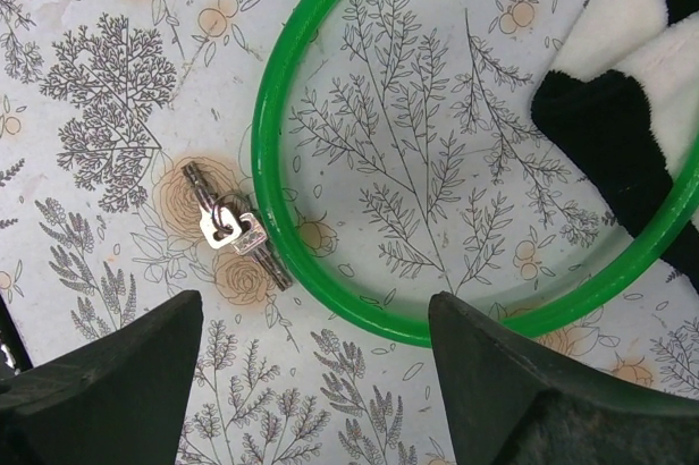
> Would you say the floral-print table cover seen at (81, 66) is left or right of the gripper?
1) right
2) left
2
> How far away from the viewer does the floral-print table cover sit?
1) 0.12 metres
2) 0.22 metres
2
